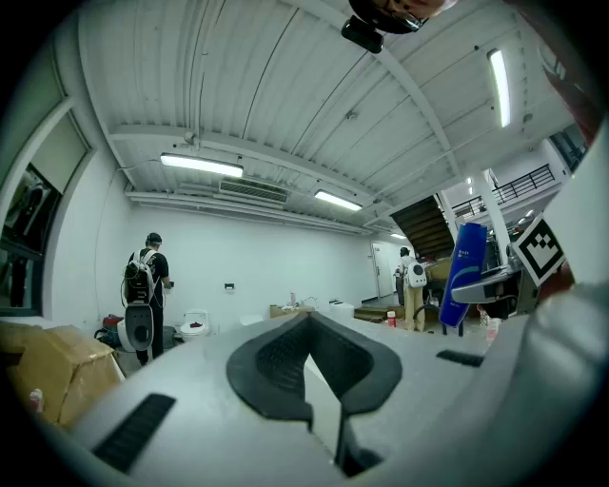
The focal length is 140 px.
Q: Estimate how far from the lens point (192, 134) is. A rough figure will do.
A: Depth: 1.1 m.
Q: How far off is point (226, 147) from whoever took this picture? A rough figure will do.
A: It's 1.5 m away.
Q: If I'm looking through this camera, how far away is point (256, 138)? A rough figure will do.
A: Depth: 1.7 m.
